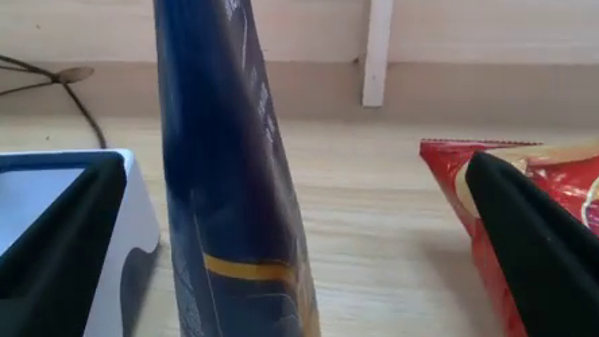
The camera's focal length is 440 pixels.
The z-distance from the camera to pixel (x=46, y=309) is 7.4 cm.
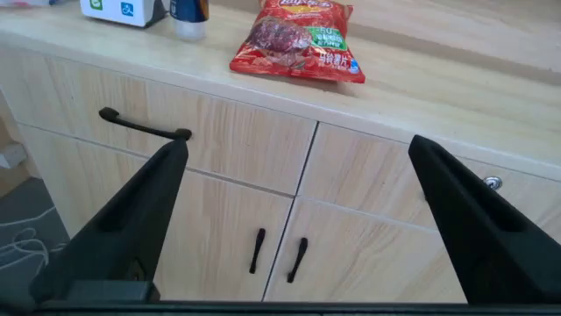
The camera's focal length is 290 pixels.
The z-distance from the camera to the black drawer handle seen at (x=145, y=127) is 37.6 cm.
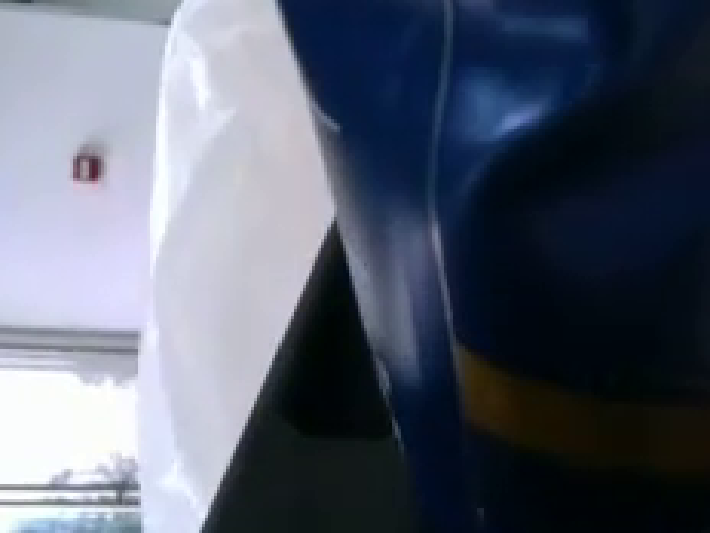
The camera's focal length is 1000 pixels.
The z-distance from the camera to pixel (x=84, y=222) is 349.4 cm.
